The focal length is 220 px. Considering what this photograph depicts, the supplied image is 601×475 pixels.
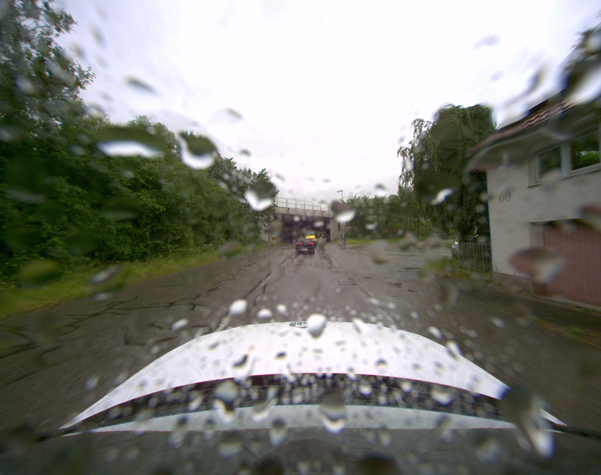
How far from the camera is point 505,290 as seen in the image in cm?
626

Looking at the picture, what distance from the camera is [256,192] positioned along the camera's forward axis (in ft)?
126

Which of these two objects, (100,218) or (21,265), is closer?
(21,265)

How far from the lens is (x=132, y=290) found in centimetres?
681

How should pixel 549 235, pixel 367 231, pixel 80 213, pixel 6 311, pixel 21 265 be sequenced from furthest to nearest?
pixel 367 231 → pixel 80 213 → pixel 21 265 → pixel 549 235 → pixel 6 311

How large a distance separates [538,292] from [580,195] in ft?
8.51

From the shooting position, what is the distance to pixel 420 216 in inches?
406

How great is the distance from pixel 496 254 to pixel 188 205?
58.7ft

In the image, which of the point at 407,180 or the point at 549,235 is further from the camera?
the point at 407,180

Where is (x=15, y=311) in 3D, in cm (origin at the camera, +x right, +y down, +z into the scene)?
(-621, 159, 483)

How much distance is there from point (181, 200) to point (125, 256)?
4.18 m

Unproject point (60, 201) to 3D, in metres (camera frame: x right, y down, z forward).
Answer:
(-9.19, -1.27, 8.46)

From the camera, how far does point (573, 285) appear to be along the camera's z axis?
5.32 metres

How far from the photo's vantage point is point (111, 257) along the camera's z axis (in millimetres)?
11019

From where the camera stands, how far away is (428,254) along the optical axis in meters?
16.9

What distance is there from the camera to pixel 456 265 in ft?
29.1

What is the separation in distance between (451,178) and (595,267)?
484 cm

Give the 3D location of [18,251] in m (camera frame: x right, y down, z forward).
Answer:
(-9.97, 0.54, 7.83)

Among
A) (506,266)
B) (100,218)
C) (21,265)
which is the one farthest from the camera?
(100,218)

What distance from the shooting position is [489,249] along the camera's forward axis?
748 centimetres

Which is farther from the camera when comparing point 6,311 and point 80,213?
point 80,213

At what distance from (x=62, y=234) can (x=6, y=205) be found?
1.80 m

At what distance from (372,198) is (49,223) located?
169 ft
